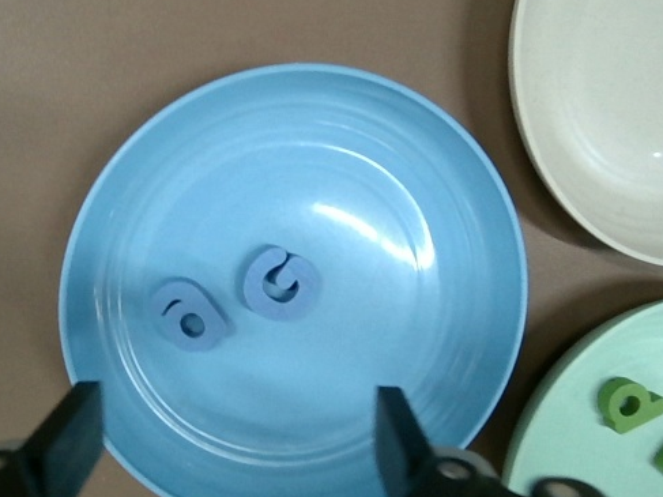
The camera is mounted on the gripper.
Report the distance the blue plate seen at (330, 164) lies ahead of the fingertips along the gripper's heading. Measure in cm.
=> 7.7 cm
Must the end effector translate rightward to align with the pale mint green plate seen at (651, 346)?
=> yes
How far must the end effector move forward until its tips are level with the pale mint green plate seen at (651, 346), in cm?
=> 10.4 cm
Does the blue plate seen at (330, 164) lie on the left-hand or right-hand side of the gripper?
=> right
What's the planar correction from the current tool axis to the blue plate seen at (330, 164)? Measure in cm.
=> 3.6 cm to the right, 7.9 cm up
